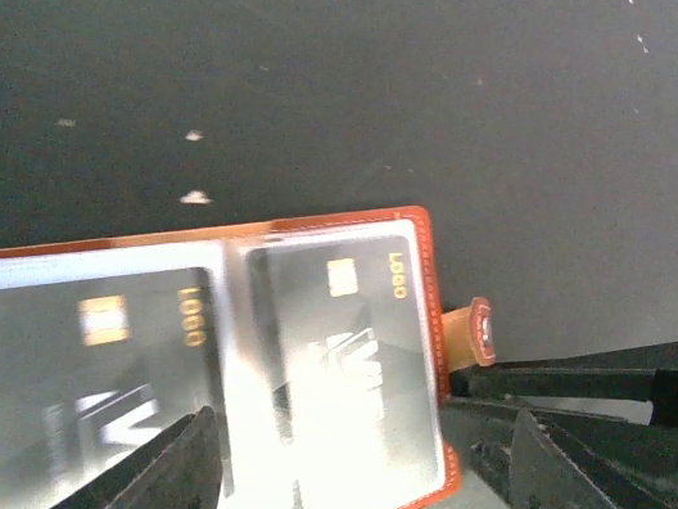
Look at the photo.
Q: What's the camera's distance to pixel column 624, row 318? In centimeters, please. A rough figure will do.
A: 23
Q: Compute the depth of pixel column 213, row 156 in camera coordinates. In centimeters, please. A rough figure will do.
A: 15
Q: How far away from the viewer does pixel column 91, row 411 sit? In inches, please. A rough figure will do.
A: 5
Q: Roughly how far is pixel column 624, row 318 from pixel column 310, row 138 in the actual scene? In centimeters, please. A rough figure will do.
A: 18
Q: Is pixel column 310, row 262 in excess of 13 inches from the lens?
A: nope
